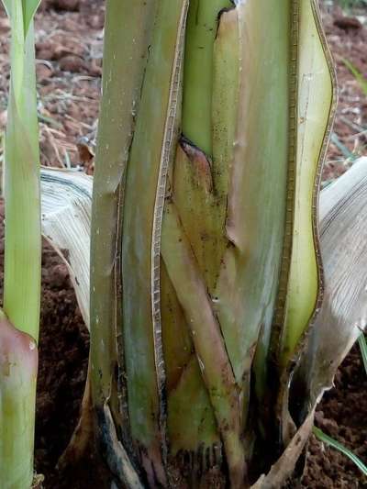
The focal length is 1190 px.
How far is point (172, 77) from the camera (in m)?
0.825
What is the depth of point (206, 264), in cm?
89.0
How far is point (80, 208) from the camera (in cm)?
108.7
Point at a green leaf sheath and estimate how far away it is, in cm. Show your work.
Location: (205, 339)
Edge pixels: (167, 202), (239, 485)
Size in pixels = √((239 − 167)² + (485 − 202)²) = 292 px
True size ≈ 22.0 cm
Distance from the camera = focal length × true size ÷ size in pixels = 1190 × 22.0 ÷ 292 = 89.7 cm
